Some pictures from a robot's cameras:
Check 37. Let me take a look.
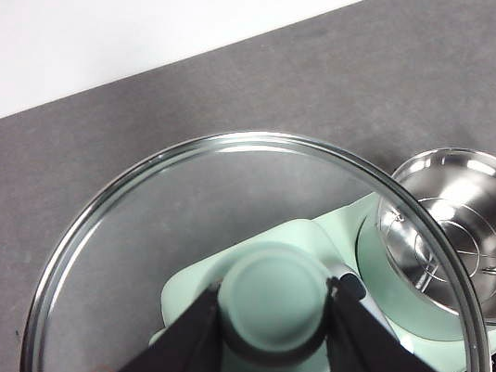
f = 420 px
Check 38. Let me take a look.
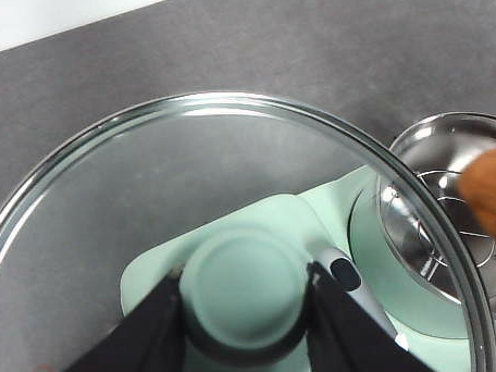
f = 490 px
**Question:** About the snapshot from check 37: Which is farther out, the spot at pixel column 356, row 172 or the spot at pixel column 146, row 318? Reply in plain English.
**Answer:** Probably the spot at pixel column 146, row 318.

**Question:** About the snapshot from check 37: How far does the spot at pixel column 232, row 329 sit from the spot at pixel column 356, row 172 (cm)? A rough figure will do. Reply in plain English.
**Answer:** roughly 9 centimetres

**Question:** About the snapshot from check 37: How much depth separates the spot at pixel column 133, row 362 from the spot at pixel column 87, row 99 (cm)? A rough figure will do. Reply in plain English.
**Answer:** Around 49 centimetres, I think.

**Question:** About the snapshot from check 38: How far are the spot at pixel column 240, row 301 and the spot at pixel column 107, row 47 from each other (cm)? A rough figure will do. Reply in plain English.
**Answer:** Estimated: 51 centimetres.

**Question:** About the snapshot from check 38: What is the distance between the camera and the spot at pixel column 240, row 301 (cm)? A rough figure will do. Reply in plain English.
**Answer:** Roughly 11 centimetres from the viewpoint.

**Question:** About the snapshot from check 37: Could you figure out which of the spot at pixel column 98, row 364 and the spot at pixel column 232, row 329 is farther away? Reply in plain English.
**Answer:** The spot at pixel column 98, row 364 is further.

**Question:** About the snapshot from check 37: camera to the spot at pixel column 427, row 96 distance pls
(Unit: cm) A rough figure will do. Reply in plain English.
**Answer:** It's roughly 59 centimetres from the lens.

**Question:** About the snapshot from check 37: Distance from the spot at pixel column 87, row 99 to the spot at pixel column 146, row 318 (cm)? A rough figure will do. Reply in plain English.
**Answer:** I'd say 30 centimetres.

